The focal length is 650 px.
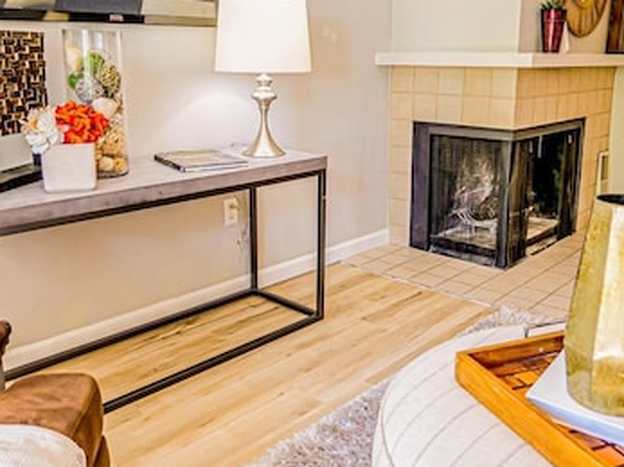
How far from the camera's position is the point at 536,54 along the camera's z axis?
3.03 metres

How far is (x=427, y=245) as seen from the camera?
3636 mm

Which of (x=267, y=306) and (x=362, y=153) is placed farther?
(x=362, y=153)

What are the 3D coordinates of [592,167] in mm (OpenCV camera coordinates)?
(1809, -426, 4139)

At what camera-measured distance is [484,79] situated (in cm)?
318

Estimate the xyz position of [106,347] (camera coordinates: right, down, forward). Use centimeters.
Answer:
(-76, 42, 246)

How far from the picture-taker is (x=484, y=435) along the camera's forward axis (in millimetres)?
1133

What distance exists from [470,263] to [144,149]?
1.84m

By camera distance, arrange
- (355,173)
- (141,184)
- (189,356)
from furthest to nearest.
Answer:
(355,173) > (189,356) > (141,184)

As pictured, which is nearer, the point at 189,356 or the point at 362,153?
the point at 189,356

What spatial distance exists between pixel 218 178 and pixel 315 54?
3.86 ft

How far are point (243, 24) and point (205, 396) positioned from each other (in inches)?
50.8

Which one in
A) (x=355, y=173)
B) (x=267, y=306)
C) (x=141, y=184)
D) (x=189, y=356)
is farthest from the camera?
(x=355, y=173)

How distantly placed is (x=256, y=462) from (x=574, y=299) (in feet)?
3.38

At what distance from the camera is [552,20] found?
3.13 m

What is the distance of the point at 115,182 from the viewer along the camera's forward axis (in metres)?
2.00

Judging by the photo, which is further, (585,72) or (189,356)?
(585,72)

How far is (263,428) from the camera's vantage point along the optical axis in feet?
6.41

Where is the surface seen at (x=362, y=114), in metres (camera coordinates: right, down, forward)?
(0.27, -0.64, 3.41)

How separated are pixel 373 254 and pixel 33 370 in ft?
6.20

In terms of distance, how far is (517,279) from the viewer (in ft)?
10.5

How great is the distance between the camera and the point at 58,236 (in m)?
2.29

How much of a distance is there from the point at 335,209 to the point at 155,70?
1.31 m
